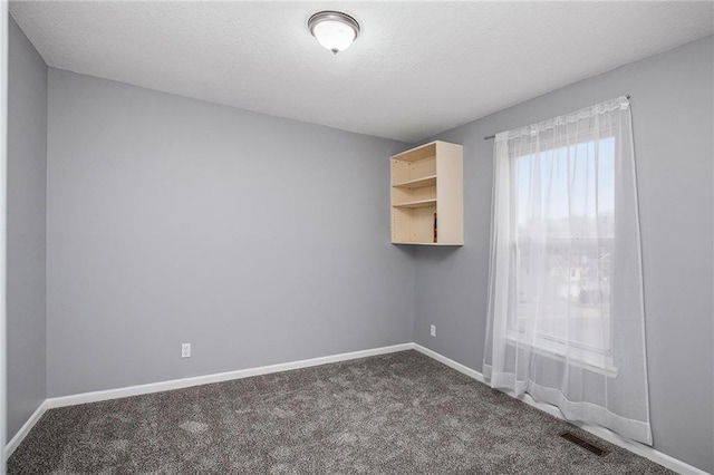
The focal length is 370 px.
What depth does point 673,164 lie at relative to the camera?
2.23 meters

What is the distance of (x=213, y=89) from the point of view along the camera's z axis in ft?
9.95

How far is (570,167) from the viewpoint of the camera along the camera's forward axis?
2.71m

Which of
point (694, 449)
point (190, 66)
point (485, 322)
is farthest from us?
point (485, 322)

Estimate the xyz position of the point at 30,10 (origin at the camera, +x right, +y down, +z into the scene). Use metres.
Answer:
(-1.77, -1.23, 2.02)

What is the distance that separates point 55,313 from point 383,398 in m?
2.57

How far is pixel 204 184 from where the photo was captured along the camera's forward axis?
3.29m

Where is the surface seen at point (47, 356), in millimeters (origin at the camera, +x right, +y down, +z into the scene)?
(-2259, 867, 2719)

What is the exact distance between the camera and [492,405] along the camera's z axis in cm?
297

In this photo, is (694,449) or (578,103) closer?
(694,449)

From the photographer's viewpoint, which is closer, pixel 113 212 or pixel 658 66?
pixel 658 66

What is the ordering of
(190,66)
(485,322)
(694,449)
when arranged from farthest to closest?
(485,322) > (190,66) > (694,449)

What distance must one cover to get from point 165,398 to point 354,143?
2997 mm

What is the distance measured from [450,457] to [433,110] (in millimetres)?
2777

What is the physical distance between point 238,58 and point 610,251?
9.22ft

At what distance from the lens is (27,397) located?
240 centimetres

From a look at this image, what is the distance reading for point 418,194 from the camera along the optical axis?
4.35m

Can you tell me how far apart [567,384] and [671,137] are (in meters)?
1.76

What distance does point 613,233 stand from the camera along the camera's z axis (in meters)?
2.48

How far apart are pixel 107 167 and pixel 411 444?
9.85 feet

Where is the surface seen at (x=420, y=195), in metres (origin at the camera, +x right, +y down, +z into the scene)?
(0.73, -0.49, 4.34)

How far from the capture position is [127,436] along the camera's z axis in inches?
94.8
